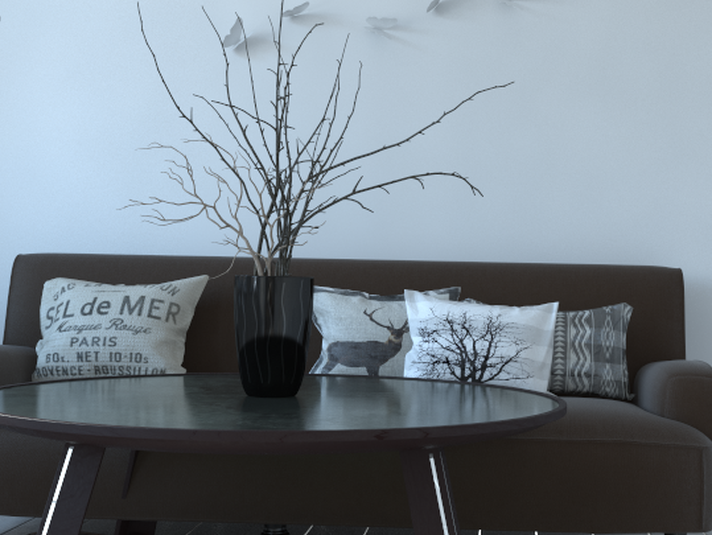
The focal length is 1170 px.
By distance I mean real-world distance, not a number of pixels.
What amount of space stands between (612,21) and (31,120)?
200 centimetres

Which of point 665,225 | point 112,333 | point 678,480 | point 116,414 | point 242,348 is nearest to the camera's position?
point 116,414

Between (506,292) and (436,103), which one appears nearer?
(506,292)

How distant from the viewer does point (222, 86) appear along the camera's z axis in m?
4.01

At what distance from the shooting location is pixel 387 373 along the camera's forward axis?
3421 mm

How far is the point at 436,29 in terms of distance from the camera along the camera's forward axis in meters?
3.93

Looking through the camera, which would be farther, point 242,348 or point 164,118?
point 164,118

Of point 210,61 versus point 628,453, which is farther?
point 210,61

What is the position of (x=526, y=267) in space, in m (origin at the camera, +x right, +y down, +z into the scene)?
(0.54, 0.00, 3.67)

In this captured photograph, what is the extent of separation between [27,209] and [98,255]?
41 centimetres

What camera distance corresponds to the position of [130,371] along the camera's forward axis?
3.51 metres

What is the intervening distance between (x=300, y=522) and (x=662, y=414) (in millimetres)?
987

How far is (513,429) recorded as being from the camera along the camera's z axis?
2.26 m

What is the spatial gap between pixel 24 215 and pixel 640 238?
6.83ft

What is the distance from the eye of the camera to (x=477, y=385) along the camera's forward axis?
305 centimetres

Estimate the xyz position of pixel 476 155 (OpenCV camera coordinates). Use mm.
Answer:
(404, -377, 3908)

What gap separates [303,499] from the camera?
9.71 feet

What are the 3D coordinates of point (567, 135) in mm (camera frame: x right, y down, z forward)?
(707, -443, 3872)

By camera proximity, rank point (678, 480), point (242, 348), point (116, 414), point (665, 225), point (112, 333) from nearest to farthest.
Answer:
point (116, 414)
point (242, 348)
point (678, 480)
point (112, 333)
point (665, 225)

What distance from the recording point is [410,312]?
11.2ft

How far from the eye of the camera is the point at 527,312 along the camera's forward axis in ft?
11.1

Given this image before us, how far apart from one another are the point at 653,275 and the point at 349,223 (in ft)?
3.37

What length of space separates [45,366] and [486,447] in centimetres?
139
